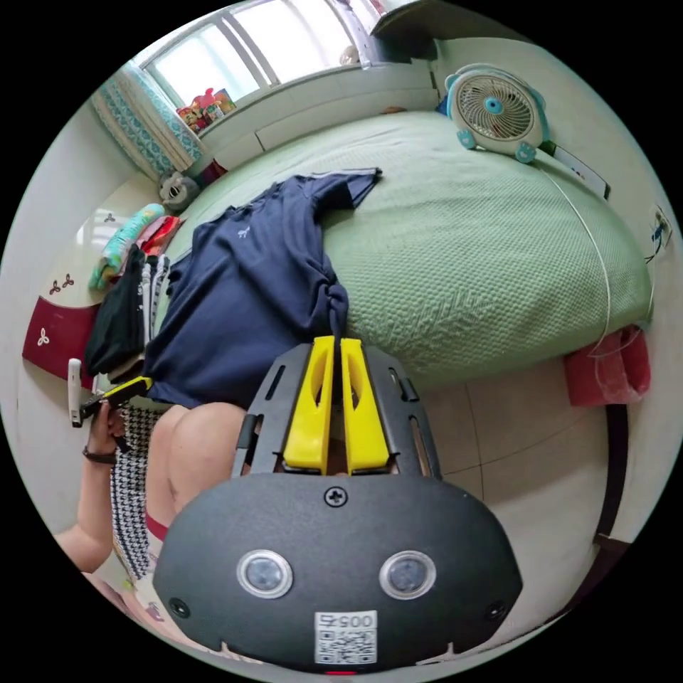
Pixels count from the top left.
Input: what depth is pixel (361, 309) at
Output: 247 millimetres
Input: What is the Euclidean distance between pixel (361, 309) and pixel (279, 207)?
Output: 359 millimetres
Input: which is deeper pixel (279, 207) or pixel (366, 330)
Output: pixel (279, 207)
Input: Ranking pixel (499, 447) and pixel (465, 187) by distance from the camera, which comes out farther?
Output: pixel (499, 447)
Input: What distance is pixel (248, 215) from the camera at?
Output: 457 millimetres
